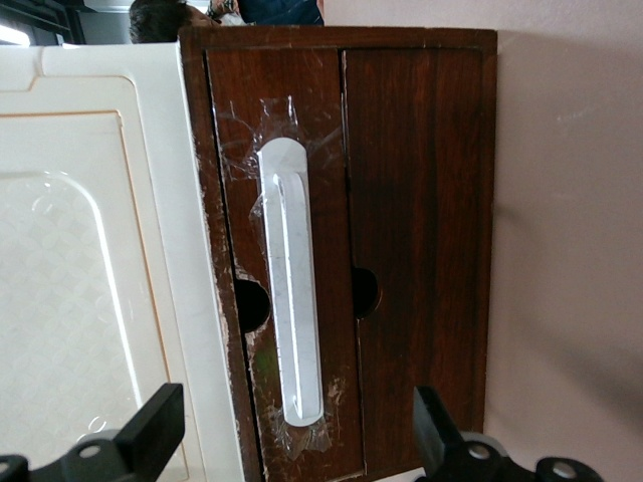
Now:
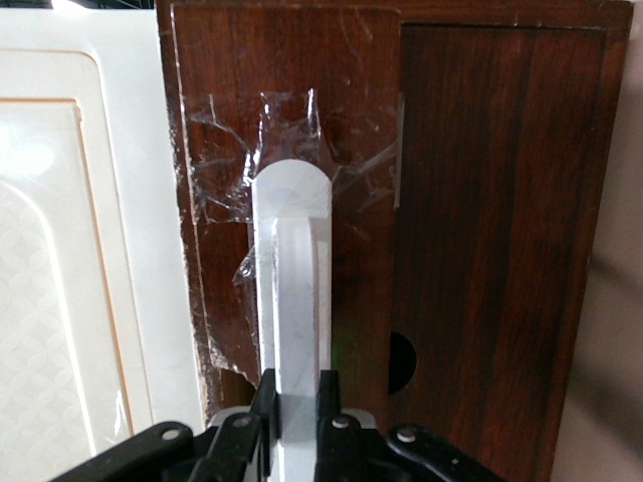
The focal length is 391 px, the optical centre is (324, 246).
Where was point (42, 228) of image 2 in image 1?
[92, 210]
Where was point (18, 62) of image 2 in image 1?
[74, 85]
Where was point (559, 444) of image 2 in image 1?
[488, 346]
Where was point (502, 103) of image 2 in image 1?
[421, 99]
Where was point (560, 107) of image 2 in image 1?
[459, 100]
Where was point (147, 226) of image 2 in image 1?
[174, 203]
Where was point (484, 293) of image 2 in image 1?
[424, 234]
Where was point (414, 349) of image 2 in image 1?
[378, 281]
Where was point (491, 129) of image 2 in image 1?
[416, 116]
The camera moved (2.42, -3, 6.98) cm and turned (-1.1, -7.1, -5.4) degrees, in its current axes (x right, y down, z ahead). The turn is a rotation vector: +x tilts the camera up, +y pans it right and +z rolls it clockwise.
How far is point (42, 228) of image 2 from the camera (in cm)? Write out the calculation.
In image 1: (92, 210)
Lens distortion: small
Without the rotation = (92, 210) rotated by (1.1, 7.1, 5.4) degrees = (157, 187)
Parallax in x = 157 - 42 = 115 px
Pixels from centre = 157 - 324 = -167 px
Depth = (focal length × move right - pixels from centre × move ahead) / parallax = (391 × 2.42 - (-167) × 6.98) / 115 = (946.22 - (-1165.66)) / 115 = 2111.88 / 115 = 18.4 cm
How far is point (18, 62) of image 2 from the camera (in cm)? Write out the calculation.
In image 1: (74, 85)
Lens distortion: small
Without the rotation = (74, 85) rotated by (1.1, 7.1, 5.4) degrees = (151, 68)
Parallax in x = 151 - 18 = 133 px
Pixels from centre = 151 - 324 = -173 px
Depth = (focal length × move right - pixels from centre × move ahead) / parallax = (391 × 2.42 - (-173) × 6.98) / 133 = (946.22 - (-1207.54)) / 133 = 2153.76 / 133 = 16.2 cm
